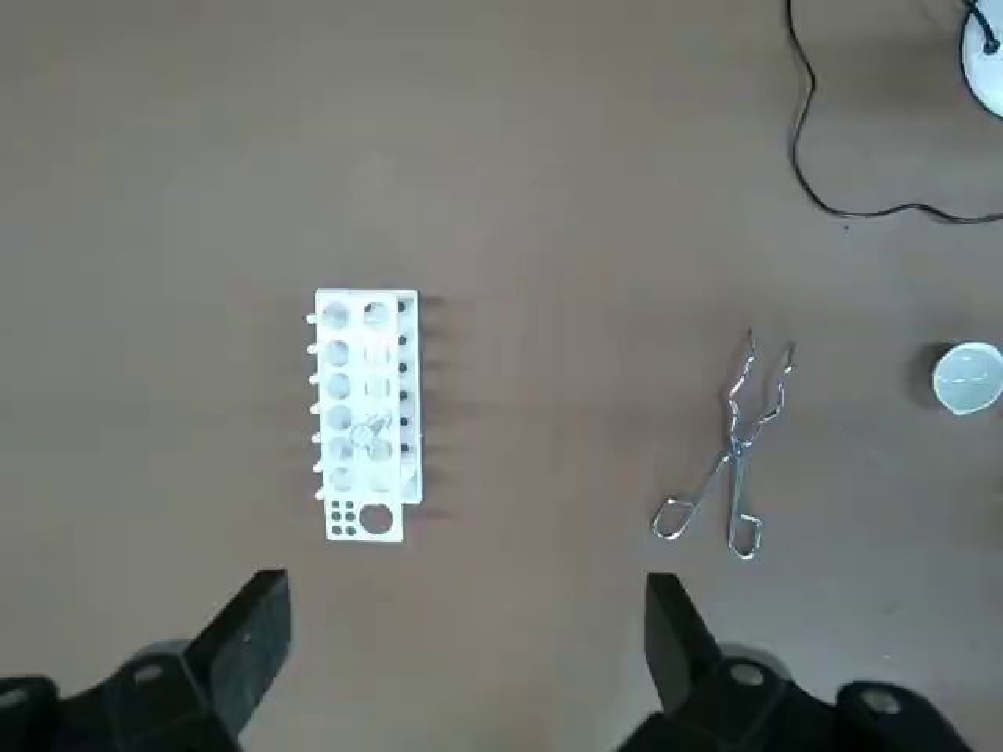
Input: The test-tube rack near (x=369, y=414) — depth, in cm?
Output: 52.8 centimeters
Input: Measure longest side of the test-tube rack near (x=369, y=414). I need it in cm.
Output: 22.5 centimeters
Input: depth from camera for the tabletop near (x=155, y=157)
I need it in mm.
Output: 587 millimeters
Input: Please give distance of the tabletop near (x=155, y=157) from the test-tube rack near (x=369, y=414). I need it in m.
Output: 0.338 meters
